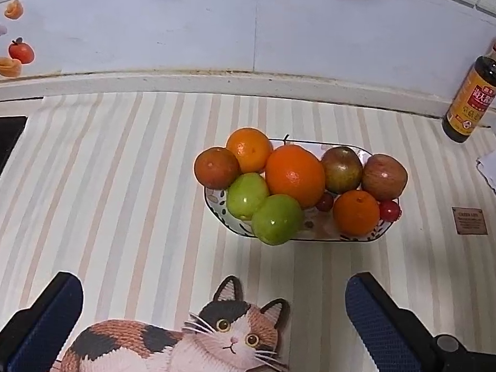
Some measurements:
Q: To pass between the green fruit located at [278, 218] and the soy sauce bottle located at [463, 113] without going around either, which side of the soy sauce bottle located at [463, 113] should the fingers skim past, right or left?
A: left
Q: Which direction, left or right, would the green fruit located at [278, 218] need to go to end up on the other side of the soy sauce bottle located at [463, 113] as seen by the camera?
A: right
